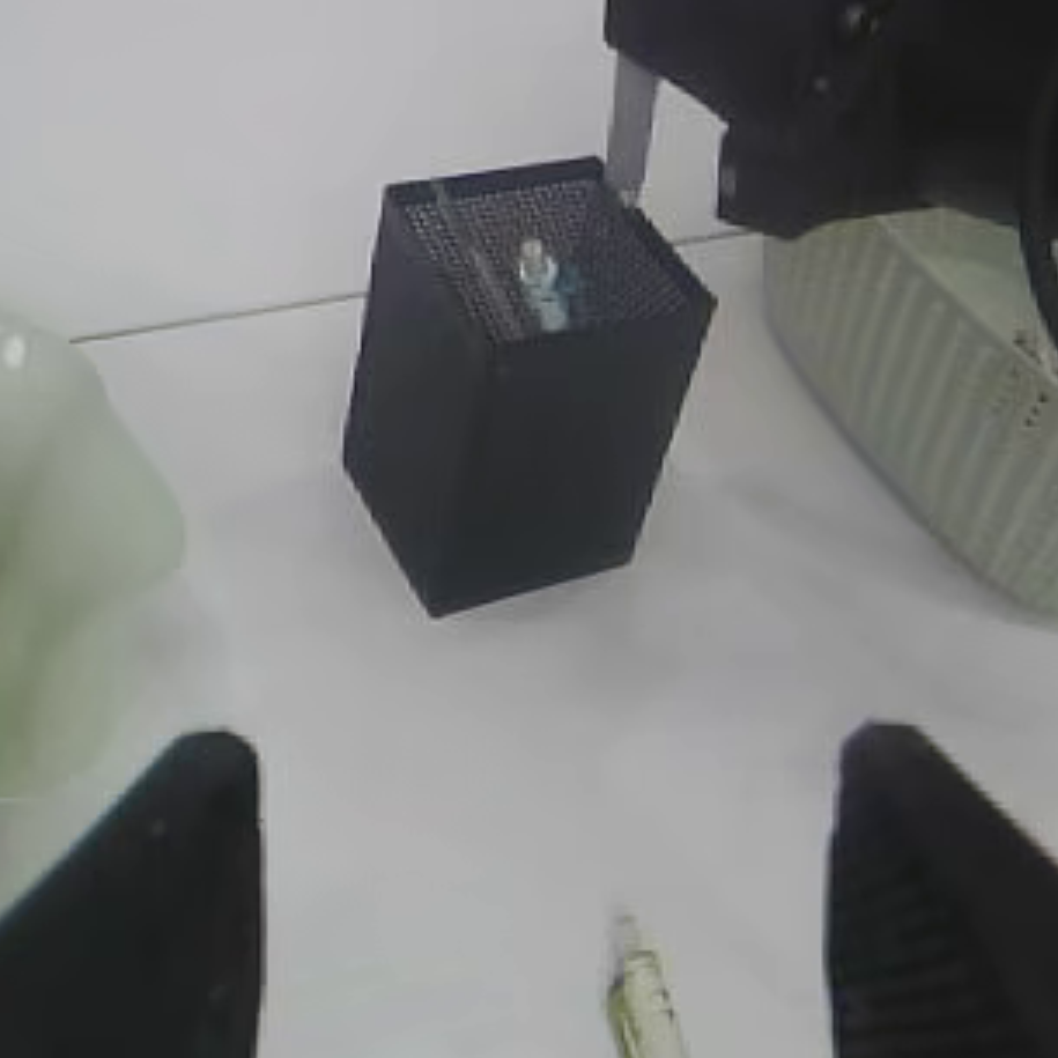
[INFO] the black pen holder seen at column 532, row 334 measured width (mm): 95
